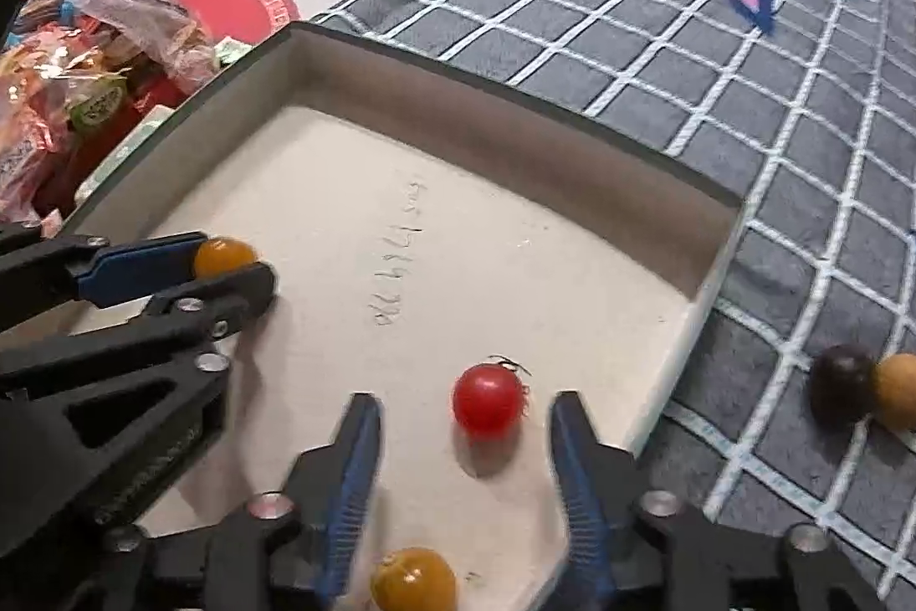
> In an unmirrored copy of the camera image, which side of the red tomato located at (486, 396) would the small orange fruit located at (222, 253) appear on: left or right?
left
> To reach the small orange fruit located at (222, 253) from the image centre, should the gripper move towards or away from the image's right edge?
away from
